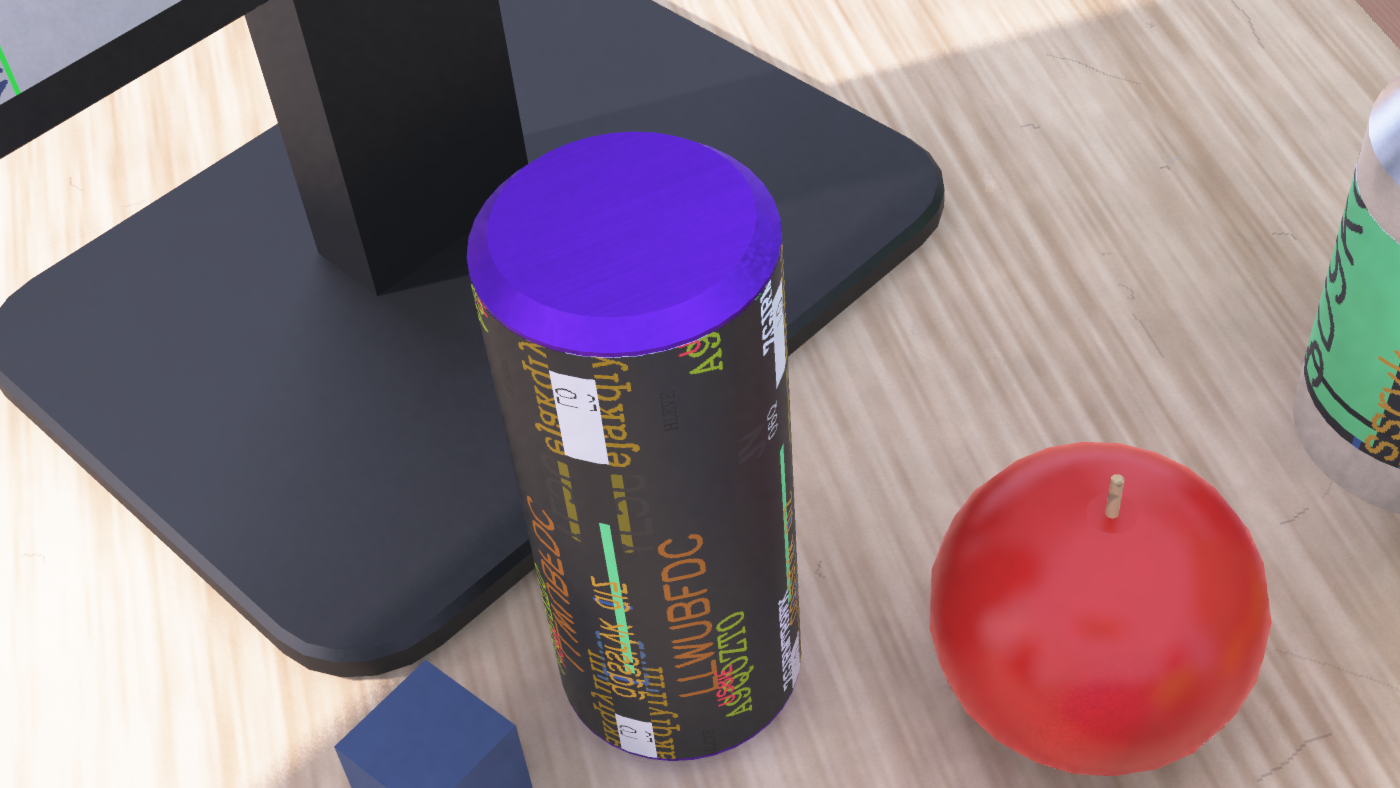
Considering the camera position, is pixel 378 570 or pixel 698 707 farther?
pixel 378 570

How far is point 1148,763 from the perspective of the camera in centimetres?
35.0

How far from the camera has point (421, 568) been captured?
0.410m

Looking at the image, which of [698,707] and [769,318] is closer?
[769,318]

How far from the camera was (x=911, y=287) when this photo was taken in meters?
0.473

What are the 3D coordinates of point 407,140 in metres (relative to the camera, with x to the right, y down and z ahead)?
(-0.073, -0.063, 0.449)

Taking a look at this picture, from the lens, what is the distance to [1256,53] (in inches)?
20.75

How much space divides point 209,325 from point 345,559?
0.294 feet

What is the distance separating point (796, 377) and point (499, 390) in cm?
15.3

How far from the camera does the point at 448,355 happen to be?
45.4 cm

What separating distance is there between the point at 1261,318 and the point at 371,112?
0.228 m

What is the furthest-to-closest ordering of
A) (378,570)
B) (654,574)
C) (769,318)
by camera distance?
(378,570) > (654,574) > (769,318)

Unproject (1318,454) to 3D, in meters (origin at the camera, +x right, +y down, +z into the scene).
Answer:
(0.145, 0.014, 0.423)

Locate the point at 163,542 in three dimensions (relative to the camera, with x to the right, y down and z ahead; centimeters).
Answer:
(-12.8, 3.5, 43.0)

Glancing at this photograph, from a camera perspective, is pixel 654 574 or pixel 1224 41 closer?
pixel 654 574

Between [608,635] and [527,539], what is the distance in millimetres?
70

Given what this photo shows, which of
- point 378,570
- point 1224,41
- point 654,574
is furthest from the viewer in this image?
point 1224,41

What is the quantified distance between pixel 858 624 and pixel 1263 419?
11.4cm

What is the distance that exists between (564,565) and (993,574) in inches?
3.22

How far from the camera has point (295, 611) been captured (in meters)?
0.405

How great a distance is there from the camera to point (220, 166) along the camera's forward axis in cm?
50.9

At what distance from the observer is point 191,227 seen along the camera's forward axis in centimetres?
49.3

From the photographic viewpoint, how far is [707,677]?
0.358 meters
